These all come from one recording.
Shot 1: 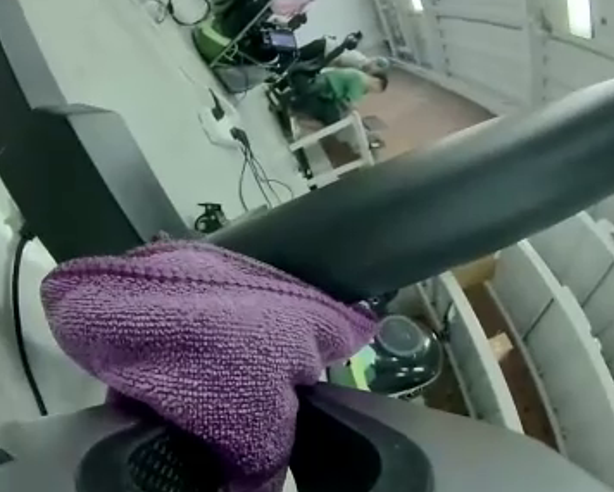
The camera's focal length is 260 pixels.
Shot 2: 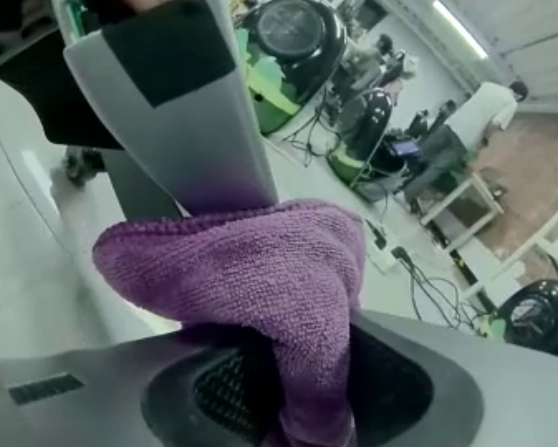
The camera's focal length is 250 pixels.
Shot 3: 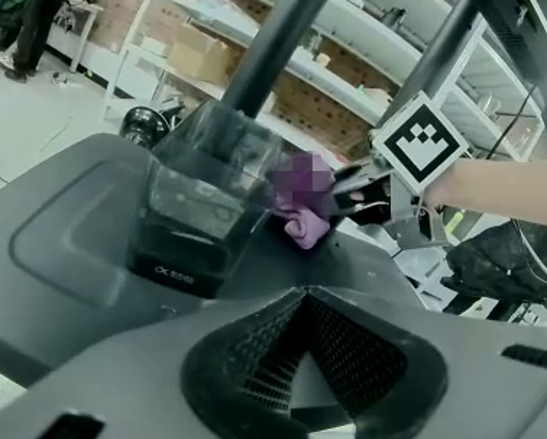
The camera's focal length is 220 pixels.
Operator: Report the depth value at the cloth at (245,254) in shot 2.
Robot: 77 millimeters
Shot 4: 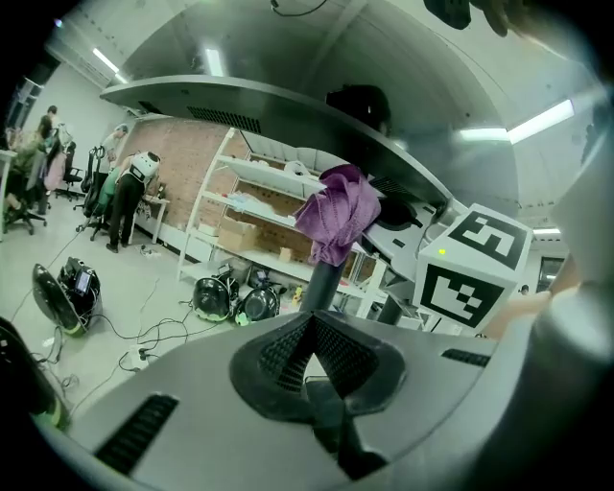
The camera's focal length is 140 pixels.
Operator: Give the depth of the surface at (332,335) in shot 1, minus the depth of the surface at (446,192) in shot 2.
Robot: -2245 millimeters
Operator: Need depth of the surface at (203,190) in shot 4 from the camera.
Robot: 1282 millimeters
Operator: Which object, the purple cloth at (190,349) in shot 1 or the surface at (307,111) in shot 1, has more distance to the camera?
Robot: The surface at (307,111) in shot 1
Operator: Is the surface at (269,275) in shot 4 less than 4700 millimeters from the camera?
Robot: Yes
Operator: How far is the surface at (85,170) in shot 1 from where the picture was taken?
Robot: 78 millimeters
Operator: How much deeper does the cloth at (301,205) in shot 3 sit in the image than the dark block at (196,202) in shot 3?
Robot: 132 millimeters
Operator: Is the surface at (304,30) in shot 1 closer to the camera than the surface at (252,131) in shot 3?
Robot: No
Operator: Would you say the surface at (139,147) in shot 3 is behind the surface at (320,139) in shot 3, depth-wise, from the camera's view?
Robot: No
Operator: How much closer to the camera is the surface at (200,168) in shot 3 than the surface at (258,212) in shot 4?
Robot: 1200 millimeters
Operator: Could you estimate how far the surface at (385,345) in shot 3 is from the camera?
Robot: 63 millimeters
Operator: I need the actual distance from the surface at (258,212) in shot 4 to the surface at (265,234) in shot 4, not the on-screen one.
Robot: 696 millimeters
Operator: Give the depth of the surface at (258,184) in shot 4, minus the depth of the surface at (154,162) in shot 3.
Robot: 1820 millimeters
